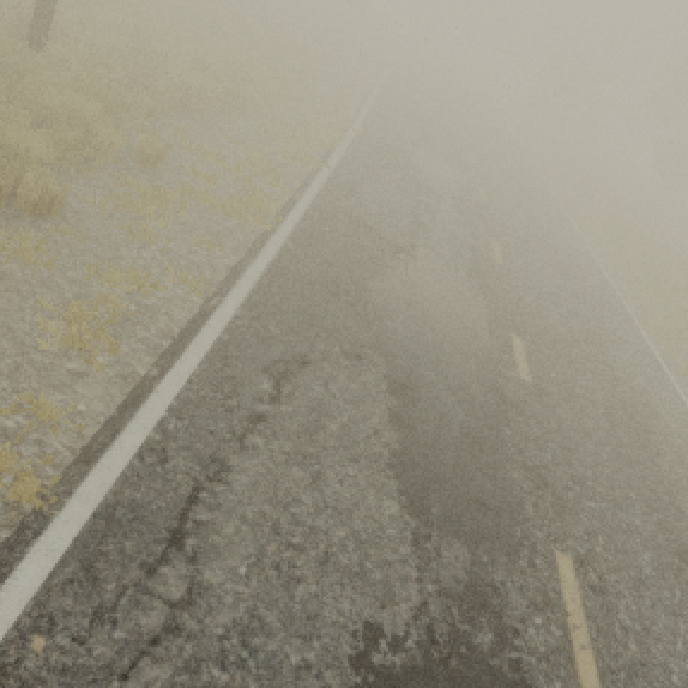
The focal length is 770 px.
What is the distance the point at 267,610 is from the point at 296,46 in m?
22.5

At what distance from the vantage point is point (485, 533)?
6299 millimetres

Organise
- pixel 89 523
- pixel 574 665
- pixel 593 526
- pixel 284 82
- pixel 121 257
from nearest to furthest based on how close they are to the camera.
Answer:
pixel 89 523 < pixel 574 665 < pixel 593 526 < pixel 121 257 < pixel 284 82

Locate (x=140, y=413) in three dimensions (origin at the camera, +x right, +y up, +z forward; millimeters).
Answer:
(-1511, -526, 5814)

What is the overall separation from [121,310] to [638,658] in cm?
527

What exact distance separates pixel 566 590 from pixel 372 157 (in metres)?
13.0

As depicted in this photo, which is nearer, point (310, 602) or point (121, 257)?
point (310, 602)

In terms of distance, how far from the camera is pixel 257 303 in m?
8.30

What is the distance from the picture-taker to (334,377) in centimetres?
754

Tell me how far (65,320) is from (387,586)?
359 centimetres

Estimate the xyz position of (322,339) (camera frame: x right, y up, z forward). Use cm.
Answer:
(-21, 4, 817)

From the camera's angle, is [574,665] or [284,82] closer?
[574,665]

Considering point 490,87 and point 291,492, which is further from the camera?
point 490,87

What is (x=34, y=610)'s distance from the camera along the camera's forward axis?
4009 millimetres

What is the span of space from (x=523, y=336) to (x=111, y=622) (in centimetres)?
824

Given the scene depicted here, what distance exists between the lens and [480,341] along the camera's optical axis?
33.4ft

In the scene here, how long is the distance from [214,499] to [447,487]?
2260 millimetres

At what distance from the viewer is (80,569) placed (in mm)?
4345

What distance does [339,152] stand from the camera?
53.9 ft

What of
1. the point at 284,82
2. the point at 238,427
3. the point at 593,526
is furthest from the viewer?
the point at 284,82

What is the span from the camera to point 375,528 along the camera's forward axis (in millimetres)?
5721

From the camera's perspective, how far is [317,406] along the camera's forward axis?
6.93 m
